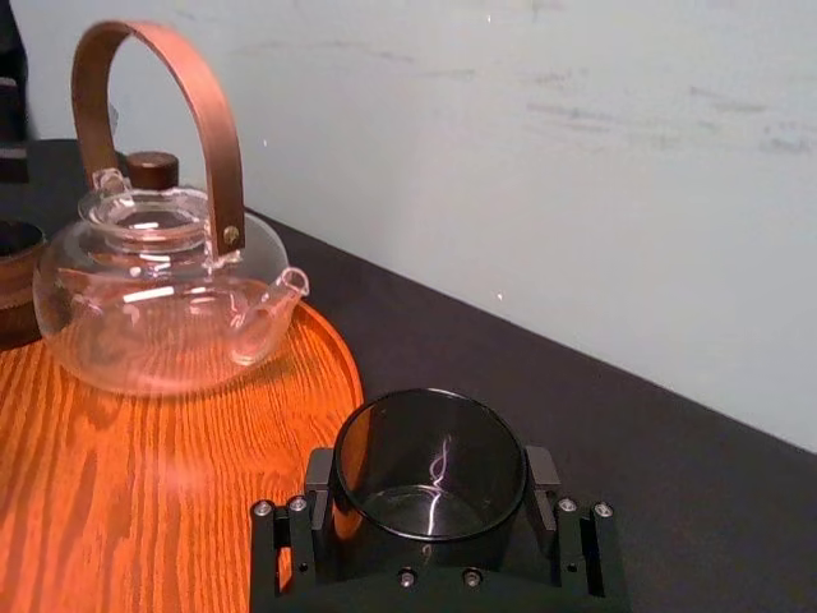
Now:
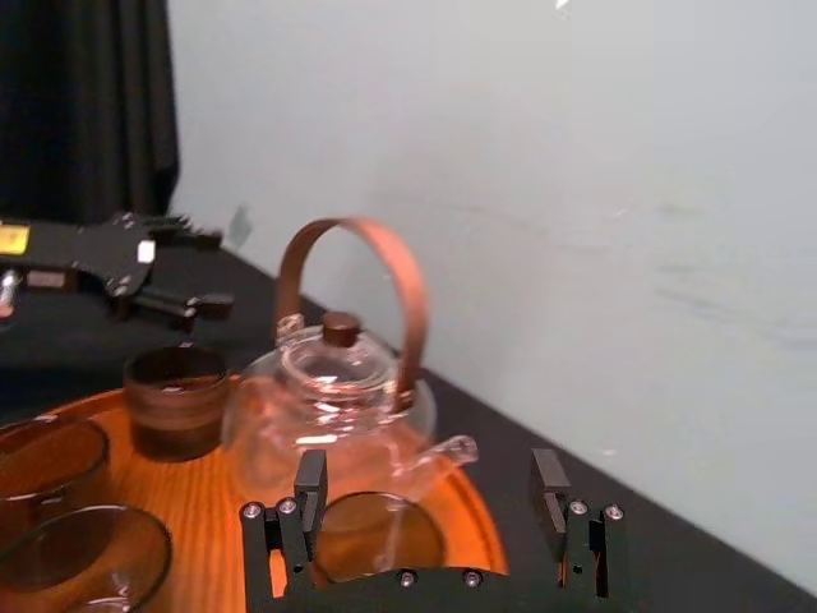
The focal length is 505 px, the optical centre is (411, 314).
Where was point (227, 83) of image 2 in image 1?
out of view
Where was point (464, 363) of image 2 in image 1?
[353, 228]
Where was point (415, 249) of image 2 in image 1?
[286, 107]
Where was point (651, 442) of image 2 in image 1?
[539, 278]
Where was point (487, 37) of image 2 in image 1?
out of view
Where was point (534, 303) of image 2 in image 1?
[412, 147]
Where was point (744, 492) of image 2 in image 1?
[627, 313]
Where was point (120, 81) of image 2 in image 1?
out of view
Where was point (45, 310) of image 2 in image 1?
out of view
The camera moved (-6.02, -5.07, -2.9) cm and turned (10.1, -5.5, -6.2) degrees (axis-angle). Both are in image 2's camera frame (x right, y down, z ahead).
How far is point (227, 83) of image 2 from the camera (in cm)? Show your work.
Same point in image 1: out of view, so can't triangulate
Depth ≈ 77.8 cm
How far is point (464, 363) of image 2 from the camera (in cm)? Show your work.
Same point in image 1: (353, 228)
Lens distortion: small
Without the rotation = (353, 228) rotated by (-10.1, 5.5, 6.2) degrees = (407, 315)
Disparity in x = 407 - 464 = -57 px
Pixels from centre = 407 - 411 = -4 px
Depth = (focal length × move right - pixels from centre × move ahead) / disparity = (505 × (-6.02) - (-4) × (-2.9)) / (-57) = (-3040.1 - 11.6) / (-57) = -3051.7 / (-57) = 53.5 cm
